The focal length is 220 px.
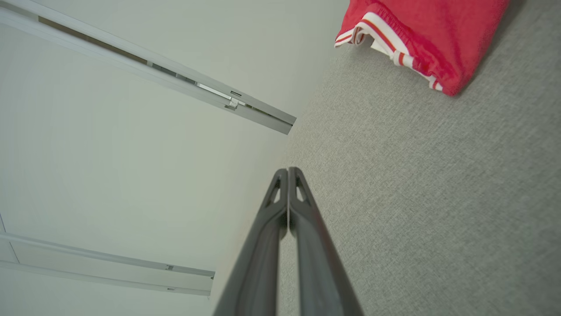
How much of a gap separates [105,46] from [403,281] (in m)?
0.839

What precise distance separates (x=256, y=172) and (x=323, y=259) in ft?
2.735

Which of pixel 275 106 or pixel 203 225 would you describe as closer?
pixel 275 106

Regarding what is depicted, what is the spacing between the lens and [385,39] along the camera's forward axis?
202 mm

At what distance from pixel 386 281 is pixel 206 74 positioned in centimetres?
69.3

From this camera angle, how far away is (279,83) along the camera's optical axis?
2.329 ft

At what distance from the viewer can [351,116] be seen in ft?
0.861

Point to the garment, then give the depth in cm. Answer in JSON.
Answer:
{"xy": [421, 35], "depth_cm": 17.0}

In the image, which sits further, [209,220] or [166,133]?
[209,220]

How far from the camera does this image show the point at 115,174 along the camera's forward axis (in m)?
0.818

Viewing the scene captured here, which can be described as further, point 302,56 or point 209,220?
point 209,220

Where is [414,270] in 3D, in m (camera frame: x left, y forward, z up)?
(-0.094, 0.147, -0.078)

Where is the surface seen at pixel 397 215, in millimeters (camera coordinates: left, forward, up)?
(-93, 170, -46)

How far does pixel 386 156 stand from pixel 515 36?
118 mm

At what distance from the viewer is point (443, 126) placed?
0.159m

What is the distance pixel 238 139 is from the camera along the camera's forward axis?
802 mm

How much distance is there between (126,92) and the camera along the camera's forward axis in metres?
0.672

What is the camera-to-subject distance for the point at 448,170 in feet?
0.485
